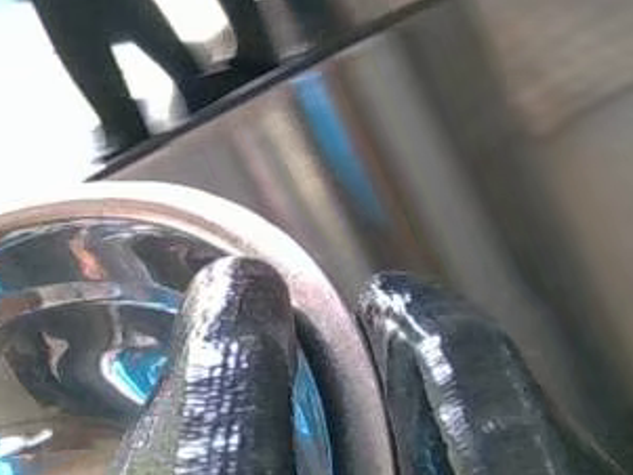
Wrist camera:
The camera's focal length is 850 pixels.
- Check whether the spot at pixel (293,108) lies at a greater depth than the spot at pixel (242,377).
(1) Yes
(2) No
- (1) Yes
- How far does the camera sit from the spot at pixel (541,13)?
(1) 34 centimeters
(2) 54 centimeters
- (1) 34 centimeters
- Checking: how far is the spot at pixel (436,217) from my camera right now?
(1) 22 centimeters
(2) 91 centimeters
(3) 57 centimeters
(4) 35 centimeters
- (1) 22 centimeters
- how about the spot at pixel (274,410), is it farther than 9.1 centimeters from the camera
(1) No
(2) Yes
- (1) No
- What's the distance to the spot at pixel (631,57) from the camera position?
(1) 24 centimeters
(2) 34 centimeters
(3) 16 centimeters
- (2) 34 centimeters
- Need depth of the spot at pixel (221,366) from the camera.
(1) 4 centimeters
(2) 7 centimeters
(3) 2 centimeters
- (2) 7 centimeters
- Next, the distance between the spot at pixel (274,410) and the spot at pixel (541,13).
(1) 112 centimeters
(2) 217 centimeters
(3) 58 centimeters
(4) 30 centimeters
- (4) 30 centimeters
